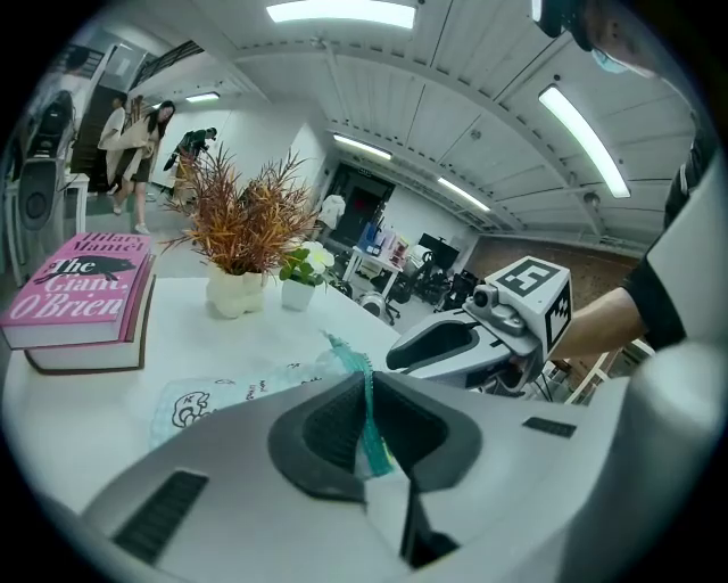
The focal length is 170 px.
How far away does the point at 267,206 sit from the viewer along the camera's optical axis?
185 millimetres

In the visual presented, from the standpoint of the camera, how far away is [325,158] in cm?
341.0

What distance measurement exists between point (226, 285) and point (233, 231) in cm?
8.9

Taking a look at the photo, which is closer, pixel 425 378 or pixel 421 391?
pixel 421 391

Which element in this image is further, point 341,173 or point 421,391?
point 341,173

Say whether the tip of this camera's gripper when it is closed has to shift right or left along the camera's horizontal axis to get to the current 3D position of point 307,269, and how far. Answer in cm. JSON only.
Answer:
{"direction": "left", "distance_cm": 11.1}

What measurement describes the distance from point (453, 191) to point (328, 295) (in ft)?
14.06

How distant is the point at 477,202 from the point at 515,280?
3766mm

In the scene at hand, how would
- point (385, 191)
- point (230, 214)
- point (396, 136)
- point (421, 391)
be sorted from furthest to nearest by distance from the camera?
point (385, 191) → point (396, 136) → point (230, 214) → point (421, 391)

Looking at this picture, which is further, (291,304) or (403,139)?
(403,139)

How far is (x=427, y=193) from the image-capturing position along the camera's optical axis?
13.159 ft

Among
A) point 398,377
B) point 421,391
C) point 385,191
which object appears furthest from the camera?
point 385,191

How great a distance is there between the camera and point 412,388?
0.08m

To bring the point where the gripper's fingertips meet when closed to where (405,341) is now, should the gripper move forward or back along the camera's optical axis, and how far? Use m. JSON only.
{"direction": "forward", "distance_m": 0.067}

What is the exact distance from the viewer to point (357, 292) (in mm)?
2752

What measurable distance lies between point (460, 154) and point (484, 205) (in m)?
1.13

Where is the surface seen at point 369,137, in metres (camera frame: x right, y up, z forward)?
(0.094, 2.982, 2.691)

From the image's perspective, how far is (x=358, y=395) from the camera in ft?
0.30

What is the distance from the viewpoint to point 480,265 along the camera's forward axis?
401.4 centimetres

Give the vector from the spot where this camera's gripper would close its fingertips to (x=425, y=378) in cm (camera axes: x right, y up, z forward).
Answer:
(4.1, -1.8, 1.4)

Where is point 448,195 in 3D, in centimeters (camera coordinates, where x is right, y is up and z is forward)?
(199.8, 224.4, 352.1)

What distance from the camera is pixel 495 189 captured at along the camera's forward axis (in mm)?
2526

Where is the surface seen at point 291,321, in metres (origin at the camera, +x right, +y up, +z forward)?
(-0.142, -0.062, 0.318)

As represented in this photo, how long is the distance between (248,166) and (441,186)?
3.97m

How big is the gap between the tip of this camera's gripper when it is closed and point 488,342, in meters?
0.11

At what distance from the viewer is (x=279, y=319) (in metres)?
0.30

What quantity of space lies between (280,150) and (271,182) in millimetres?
3229
